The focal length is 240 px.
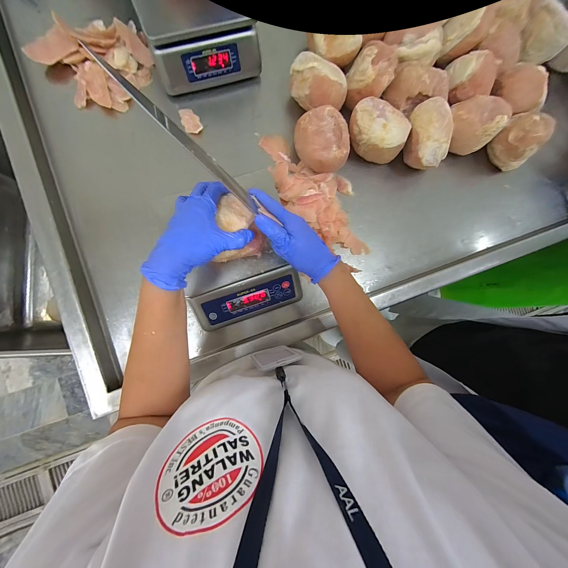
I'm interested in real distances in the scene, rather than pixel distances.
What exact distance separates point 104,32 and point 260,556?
2.891 ft

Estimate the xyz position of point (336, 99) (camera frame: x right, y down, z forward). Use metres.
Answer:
(0.118, -0.414, 0.538)

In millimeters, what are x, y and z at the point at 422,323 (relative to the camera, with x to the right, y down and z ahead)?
(444, 126, 765)

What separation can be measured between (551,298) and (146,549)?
1.287 metres

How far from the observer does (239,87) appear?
0.607 metres

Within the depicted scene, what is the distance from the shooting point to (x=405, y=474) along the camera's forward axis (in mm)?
177

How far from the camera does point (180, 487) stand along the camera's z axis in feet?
0.595

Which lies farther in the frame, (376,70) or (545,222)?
(545,222)

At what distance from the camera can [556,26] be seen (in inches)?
24.60

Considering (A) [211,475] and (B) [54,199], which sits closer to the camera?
(A) [211,475]

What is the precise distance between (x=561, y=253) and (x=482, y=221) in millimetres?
456

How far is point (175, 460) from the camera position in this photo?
0.200m

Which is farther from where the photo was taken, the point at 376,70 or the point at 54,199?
the point at 376,70

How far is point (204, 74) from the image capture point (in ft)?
1.761

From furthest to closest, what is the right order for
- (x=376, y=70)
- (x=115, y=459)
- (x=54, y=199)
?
(x=376, y=70), (x=54, y=199), (x=115, y=459)

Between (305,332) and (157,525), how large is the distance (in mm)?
373

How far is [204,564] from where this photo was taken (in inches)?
5.40

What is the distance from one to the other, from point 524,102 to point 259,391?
903 mm

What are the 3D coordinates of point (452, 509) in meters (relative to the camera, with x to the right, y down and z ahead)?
(0.113, 0.150, 0.160)

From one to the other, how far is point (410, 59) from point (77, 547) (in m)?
0.929

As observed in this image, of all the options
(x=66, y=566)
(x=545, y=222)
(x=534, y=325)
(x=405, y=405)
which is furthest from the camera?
(x=545, y=222)

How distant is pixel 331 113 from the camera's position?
52.0 cm

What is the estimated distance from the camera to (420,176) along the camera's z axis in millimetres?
631
